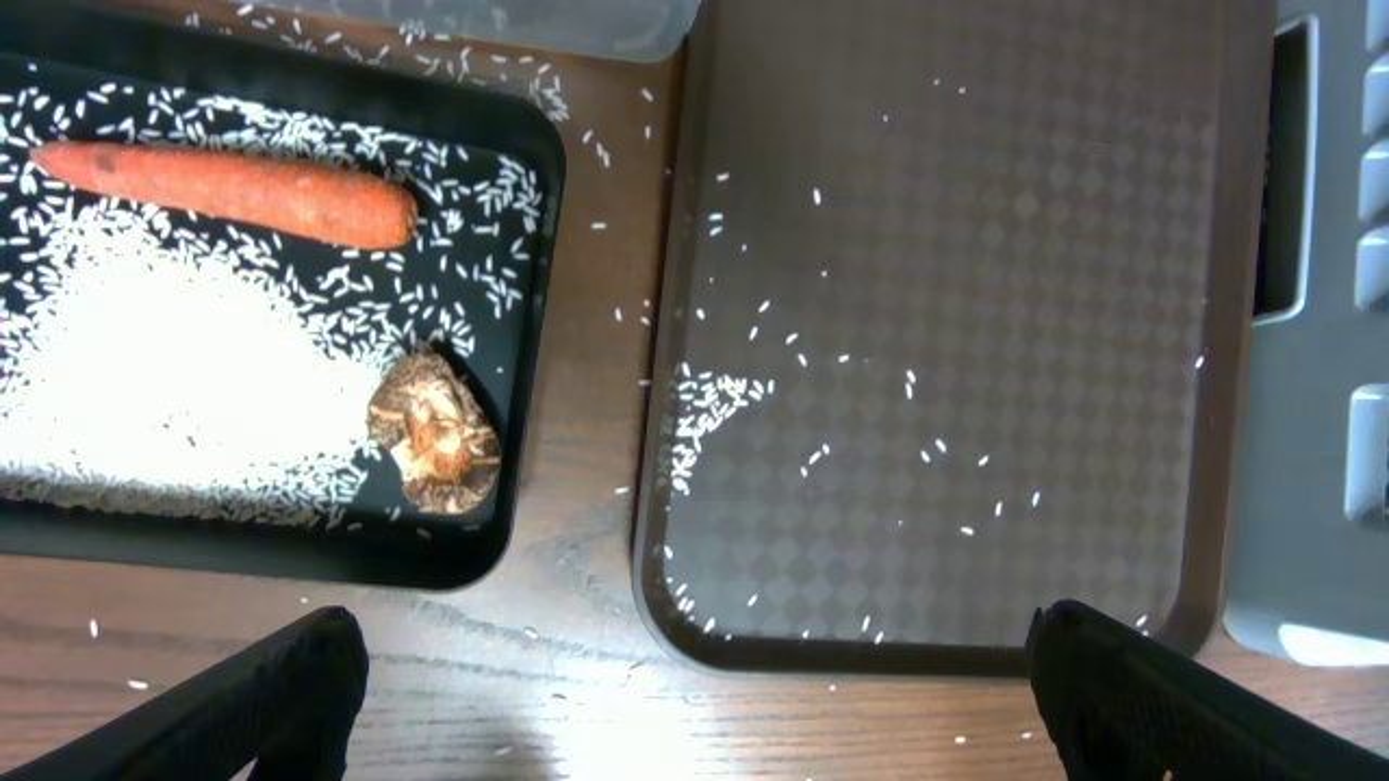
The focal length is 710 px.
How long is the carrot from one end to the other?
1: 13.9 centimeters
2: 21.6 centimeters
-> 1
